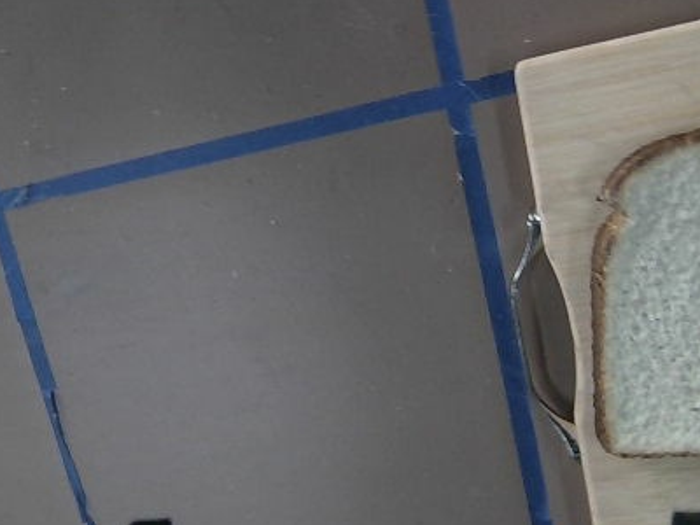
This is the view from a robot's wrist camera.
1. Distance of the spot at pixel 121,63 from the lens in centimetres?
I'd estimate 37.4 cm.
2. Which object lies further away from the lens, the spot at pixel 499,371 or the spot at pixel 630,0?
Looks like the spot at pixel 499,371.
3. Checking: how far is the spot at pixel 405,219 from the spot at pixel 174,219 in centimetres?
~11.1 cm
4. What's the front-to-back distance from the spot at pixel 413,86 to the spot at pixel 97,319, relative to the camera in centimetres?
That's about 6.2 cm.
5. Estimate the distance from the camera to the spot at pixel 405,219. Answer in centimetres.
Depth: 36.4 cm.
